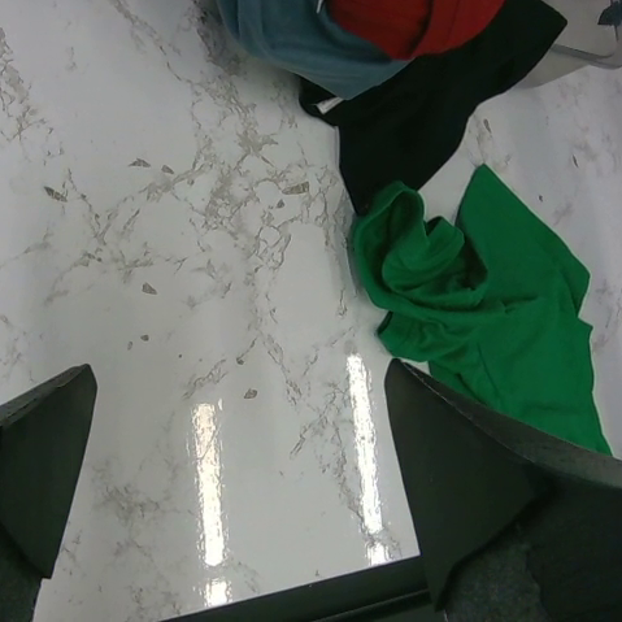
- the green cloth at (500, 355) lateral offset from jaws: 22.7 cm right
